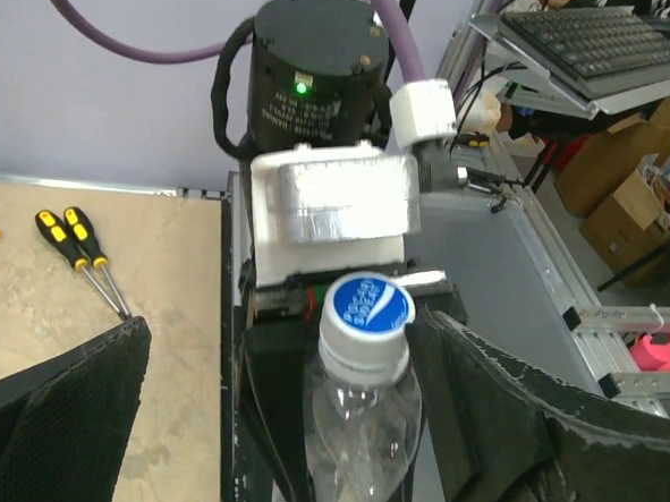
Q1. Image-frame direction for moving the bottle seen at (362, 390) into line with the gripper: left or right?
A1. left

Q2. In the image, is the bottle down or up with respect to the white cap seen at (369, 305)?
A2. down

Q3. Hey, can you tell whether the gripper is left or right of the white cap seen at (369, 305) in this picture?
A3. left

